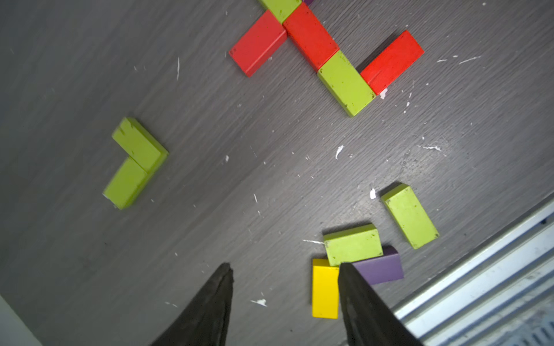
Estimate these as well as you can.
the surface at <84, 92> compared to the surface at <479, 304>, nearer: The surface at <479, 304>.
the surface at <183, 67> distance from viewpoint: 23.4 cm.
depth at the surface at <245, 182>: 23.8 cm.
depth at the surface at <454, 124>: 20.9 cm.
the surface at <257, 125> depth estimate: 23.0 cm.
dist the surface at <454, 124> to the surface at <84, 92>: 44.9 cm.
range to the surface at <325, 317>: 22.8 cm.
